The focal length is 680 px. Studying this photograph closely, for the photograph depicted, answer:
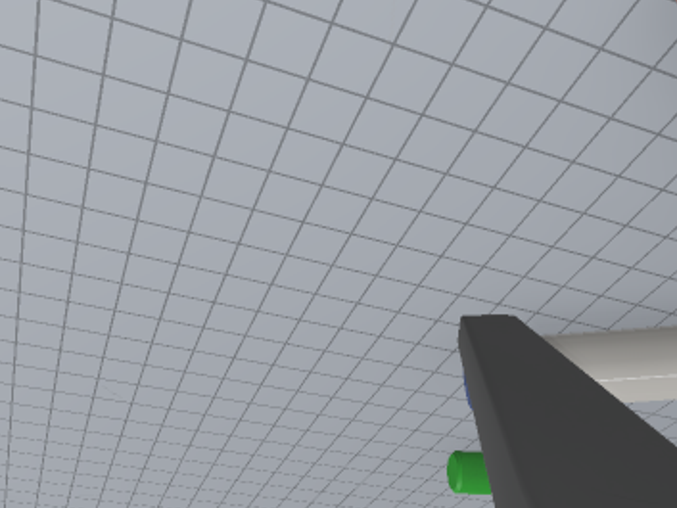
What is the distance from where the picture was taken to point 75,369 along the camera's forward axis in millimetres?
161

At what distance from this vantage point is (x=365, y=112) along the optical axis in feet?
0.361

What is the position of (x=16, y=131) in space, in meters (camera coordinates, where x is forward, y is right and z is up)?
(0.109, -0.052, 0.020)

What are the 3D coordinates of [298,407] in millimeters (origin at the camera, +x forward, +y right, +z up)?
(179, -11, -41)

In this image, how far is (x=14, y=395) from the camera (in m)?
0.169

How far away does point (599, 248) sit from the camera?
13.7cm

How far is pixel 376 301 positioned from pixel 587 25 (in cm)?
6.9

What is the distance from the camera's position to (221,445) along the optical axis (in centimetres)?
19.4

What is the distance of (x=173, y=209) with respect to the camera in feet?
0.406

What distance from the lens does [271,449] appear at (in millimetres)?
197

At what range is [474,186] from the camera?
4.85 inches

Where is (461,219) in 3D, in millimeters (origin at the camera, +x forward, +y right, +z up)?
(129, 23, 6)

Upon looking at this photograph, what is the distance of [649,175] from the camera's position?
0.404 ft
